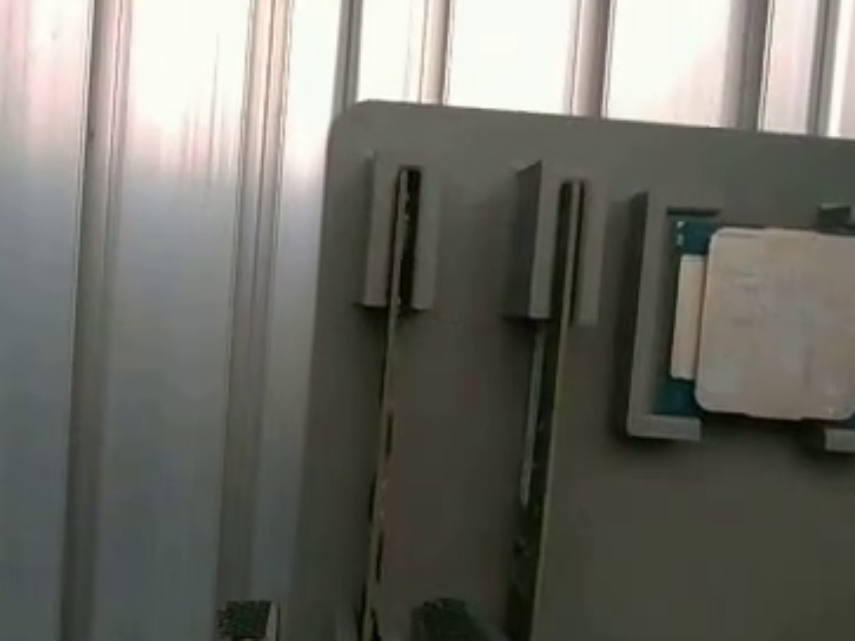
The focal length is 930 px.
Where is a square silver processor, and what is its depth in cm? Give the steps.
Location: (792, 293)
Edges: (781, 417), (798, 232)
Span in pixels = √((798 − 781)² + (417 − 232)²) = 186 px
True span ≈ 4.3 cm
Distance = focal length × true span ÷ span in pixels = 930 × 4.3 ÷ 186 = 21.5 cm
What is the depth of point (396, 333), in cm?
22.7
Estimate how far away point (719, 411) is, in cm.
21.3
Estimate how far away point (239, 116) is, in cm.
23.1
